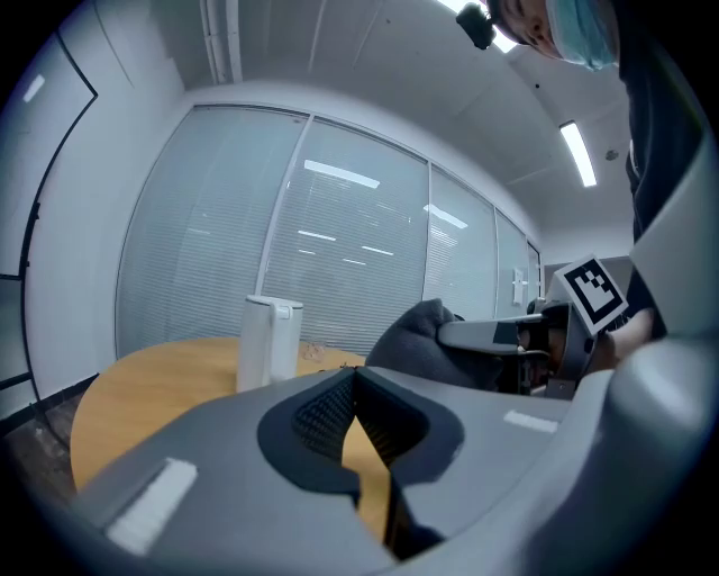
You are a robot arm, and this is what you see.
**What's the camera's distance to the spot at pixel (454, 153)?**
149.5 centimeters

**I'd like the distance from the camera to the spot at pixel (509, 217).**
182.2 centimeters

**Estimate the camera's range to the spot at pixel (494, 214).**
168.6 centimeters

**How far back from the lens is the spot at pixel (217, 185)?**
76.1 centimeters

